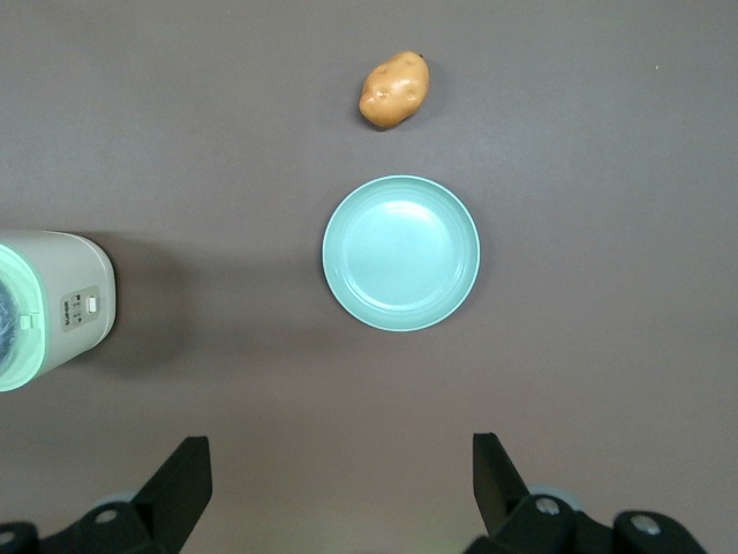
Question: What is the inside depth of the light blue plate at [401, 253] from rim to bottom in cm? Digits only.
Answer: 1.5

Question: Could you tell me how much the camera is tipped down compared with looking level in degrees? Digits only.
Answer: 80

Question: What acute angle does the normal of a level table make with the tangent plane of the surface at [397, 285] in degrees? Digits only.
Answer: 90

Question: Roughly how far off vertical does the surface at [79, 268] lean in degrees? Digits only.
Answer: 4

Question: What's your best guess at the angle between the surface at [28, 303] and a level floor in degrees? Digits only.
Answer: 42

